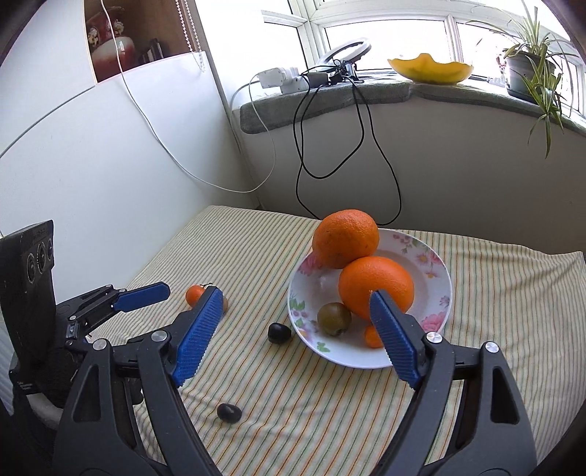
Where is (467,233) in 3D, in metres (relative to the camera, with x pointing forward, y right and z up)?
(0.427, 0.416, -0.003)

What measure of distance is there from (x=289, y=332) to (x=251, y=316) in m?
0.063

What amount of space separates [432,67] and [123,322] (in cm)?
70.4

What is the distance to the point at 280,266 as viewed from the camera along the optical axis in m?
0.319

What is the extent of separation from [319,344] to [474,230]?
0.476 meters

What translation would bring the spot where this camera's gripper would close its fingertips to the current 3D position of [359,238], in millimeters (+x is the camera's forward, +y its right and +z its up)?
(86, 62, 30)

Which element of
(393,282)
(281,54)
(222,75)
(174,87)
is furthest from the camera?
(281,54)

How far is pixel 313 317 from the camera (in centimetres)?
22.4

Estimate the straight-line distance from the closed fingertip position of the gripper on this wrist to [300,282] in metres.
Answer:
0.128

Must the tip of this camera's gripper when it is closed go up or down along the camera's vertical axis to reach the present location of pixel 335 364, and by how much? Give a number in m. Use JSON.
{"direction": "down", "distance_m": 0.095}

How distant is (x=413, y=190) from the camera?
1.462 ft

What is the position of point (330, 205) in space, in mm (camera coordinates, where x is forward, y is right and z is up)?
(583, 93, 70)

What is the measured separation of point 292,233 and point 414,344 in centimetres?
30.5

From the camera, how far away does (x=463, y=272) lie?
0.225 metres

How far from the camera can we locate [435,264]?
21.6cm

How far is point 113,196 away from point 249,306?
345 millimetres

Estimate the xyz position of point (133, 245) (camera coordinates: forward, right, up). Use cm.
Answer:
(38.8, -33.8, -2.8)

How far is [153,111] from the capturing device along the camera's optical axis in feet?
1.206

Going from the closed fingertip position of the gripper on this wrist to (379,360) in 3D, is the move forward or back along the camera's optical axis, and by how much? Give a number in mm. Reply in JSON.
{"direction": "forward", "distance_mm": 32}

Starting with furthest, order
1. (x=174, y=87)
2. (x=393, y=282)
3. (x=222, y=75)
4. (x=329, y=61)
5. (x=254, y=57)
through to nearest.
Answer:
(x=329, y=61) > (x=254, y=57) > (x=222, y=75) > (x=174, y=87) > (x=393, y=282)

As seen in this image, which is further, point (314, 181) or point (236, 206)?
point (236, 206)

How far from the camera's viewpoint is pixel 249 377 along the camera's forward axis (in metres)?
0.199

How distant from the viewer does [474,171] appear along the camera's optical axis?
0.338 metres

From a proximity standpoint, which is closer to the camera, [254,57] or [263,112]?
[263,112]

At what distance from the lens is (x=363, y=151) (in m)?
0.444

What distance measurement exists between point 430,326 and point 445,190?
0.354 meters
